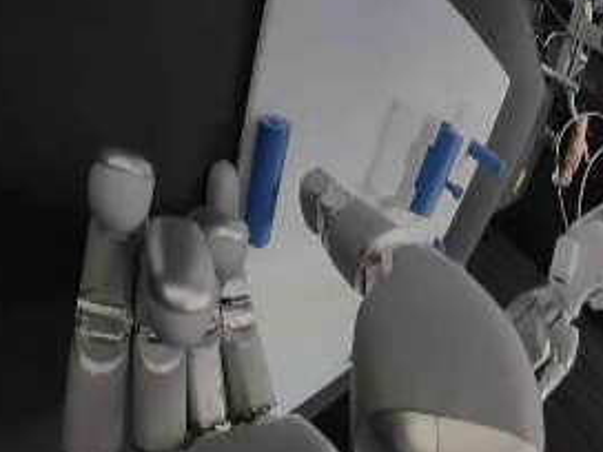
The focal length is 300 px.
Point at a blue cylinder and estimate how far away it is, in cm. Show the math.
Pixel: (440, 160)
Endpoints: (417, 213), (452, 130)
Span in the image = √((452 - 417)² + (213 - 130)²) = 90 px
Physical span ≈ 6.1 cm
Distance from the camera = focal length × physical span / span in the image = 300 × 6.1 / 90 = 20.3 cm
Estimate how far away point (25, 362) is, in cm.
11.2
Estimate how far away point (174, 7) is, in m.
0.088
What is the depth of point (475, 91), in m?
0.252
